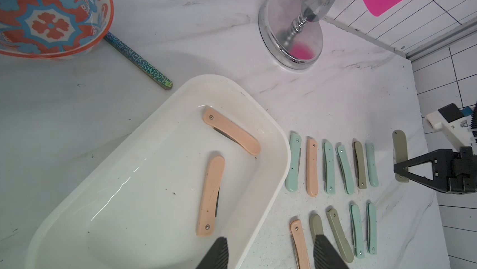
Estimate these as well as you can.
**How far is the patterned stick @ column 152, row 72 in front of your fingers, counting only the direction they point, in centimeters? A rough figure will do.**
About 20 centimeters along the axis.

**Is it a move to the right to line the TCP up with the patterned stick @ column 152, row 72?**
No.

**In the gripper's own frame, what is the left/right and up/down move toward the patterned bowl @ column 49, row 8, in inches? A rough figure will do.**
The gripper should go 9 inches left and 4 inches up.

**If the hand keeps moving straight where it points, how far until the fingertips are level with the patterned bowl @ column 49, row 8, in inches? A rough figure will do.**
Approximately 7 inches.

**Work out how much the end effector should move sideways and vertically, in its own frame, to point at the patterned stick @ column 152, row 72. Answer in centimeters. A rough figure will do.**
Go 15 centimeters left and 5 centimeters up.

